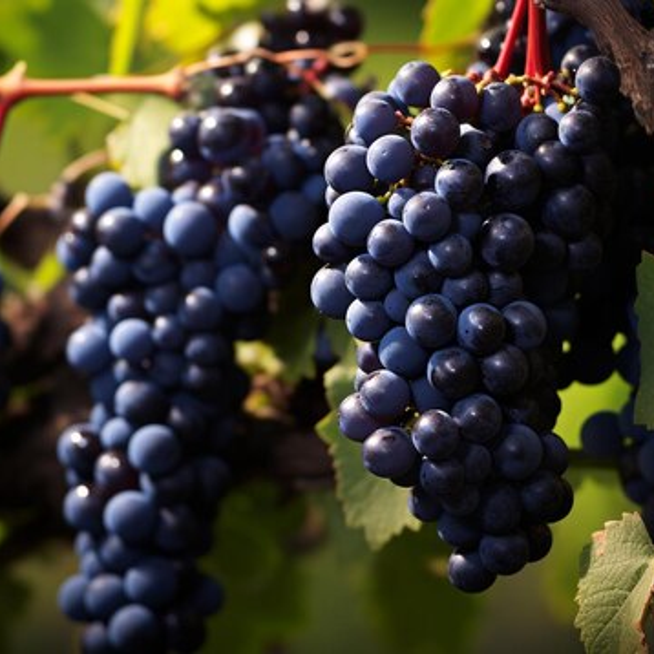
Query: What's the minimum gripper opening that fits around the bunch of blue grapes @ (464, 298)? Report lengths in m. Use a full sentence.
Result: The bunch of blue grapes @ (464, 298) measures 0.079 meters across.
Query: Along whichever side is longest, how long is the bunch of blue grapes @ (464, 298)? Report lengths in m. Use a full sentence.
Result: At its longest, the bunch of blue grapes @ (464, 298) measures roughly 0.154 meters.
